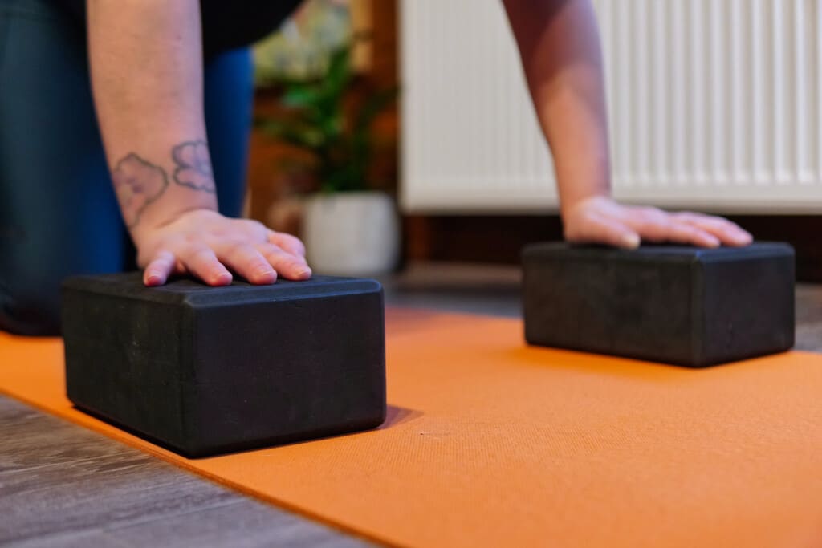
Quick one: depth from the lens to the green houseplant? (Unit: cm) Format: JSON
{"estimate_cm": 256}

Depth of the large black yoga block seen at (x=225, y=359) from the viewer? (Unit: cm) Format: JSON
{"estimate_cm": 99}

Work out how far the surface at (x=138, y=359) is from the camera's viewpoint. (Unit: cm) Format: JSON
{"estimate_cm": 104}

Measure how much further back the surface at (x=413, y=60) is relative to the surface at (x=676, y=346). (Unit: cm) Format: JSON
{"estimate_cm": 103}

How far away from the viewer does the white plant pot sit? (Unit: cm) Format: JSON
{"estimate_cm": 247}

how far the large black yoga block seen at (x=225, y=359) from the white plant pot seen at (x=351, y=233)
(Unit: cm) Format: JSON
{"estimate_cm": 148}

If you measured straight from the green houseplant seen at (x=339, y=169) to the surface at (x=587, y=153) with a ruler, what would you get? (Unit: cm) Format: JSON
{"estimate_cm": 122}

